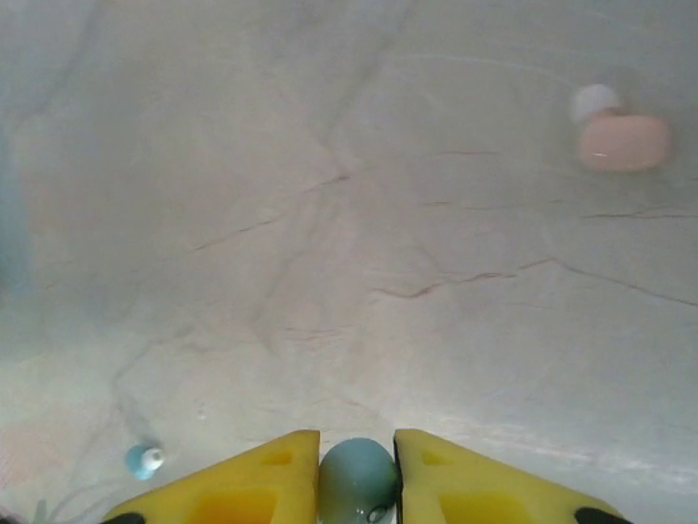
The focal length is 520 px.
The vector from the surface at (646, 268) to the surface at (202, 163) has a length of 19.4 cm.
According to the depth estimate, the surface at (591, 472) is 15.8 cm from the camera.
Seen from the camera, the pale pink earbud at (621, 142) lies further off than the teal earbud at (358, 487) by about 5.0 cm.
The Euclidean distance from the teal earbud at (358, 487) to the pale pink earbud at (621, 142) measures 10.7 cm.
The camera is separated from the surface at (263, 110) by 22.1 cm.
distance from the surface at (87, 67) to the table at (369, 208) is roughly 21.7 cm
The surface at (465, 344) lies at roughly 17.8 cm from the camera.
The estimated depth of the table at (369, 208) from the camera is 19.5 cm.
